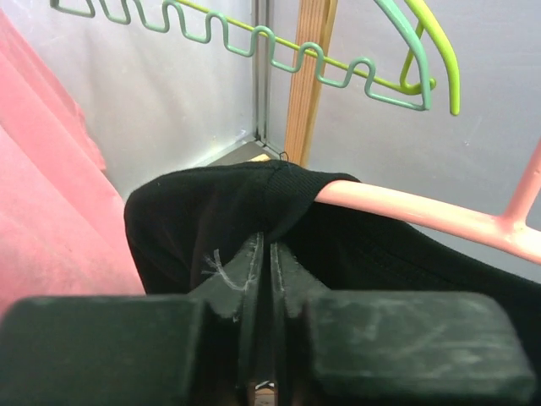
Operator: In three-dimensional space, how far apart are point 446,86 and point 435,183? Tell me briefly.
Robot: roughly 169mm
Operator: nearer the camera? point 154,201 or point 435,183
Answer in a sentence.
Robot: Point 154,201 is nearer.
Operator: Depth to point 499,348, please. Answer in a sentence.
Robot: I'd say 32mm.
